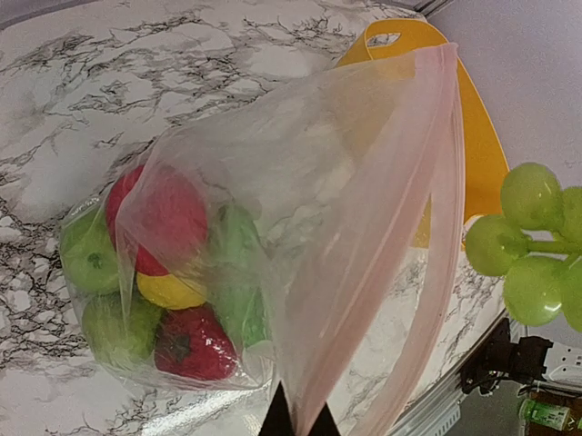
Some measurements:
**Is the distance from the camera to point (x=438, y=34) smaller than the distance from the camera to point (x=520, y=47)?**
Yes

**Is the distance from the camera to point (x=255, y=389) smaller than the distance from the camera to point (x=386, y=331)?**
Yes

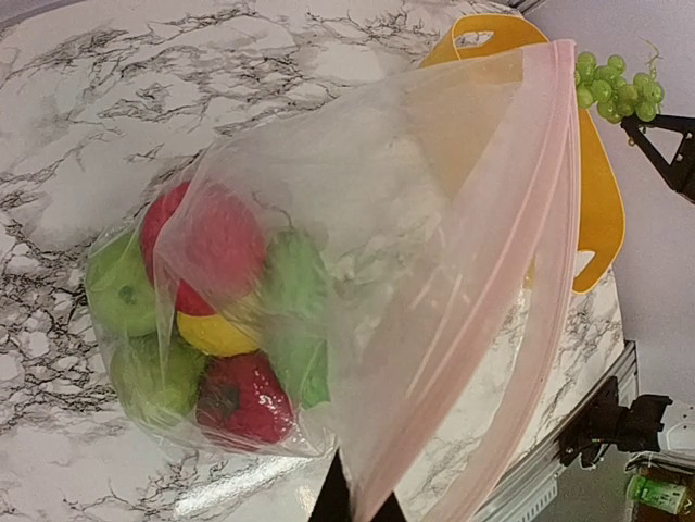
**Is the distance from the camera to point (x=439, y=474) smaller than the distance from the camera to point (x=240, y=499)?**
No

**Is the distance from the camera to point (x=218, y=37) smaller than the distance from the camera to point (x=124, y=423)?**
No

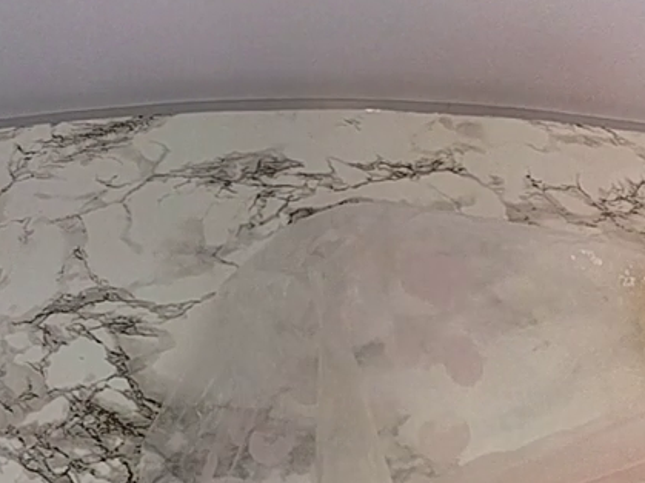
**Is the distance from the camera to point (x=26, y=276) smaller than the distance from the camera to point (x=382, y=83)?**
Yes

